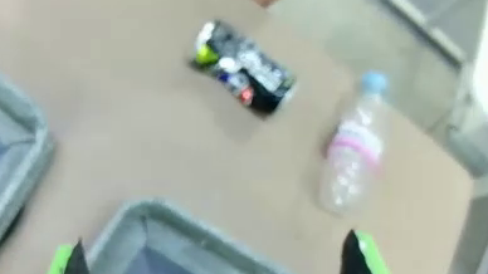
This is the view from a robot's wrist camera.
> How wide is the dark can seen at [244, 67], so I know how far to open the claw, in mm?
55 millimetres
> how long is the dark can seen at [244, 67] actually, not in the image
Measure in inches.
4.3 inches
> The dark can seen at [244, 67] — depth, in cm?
46.5 centimetres
